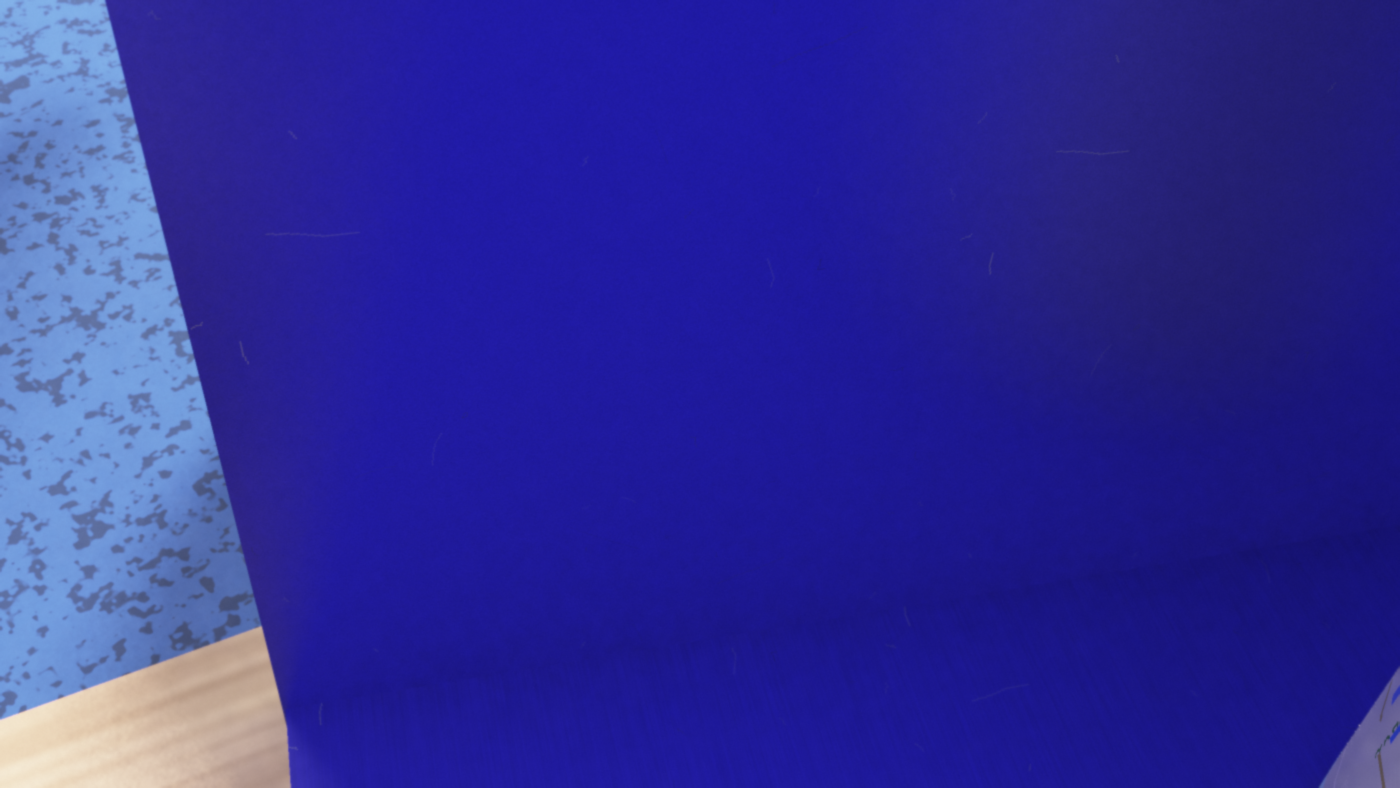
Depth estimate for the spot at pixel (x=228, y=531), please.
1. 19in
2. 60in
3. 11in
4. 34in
3

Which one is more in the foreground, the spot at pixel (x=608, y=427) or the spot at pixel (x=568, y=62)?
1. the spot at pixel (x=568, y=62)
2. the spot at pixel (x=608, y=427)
1

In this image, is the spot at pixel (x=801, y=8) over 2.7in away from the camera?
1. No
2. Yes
2

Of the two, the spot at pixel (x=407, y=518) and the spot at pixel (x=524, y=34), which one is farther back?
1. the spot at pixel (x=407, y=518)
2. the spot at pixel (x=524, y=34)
1

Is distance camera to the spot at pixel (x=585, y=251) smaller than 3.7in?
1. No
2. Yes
1

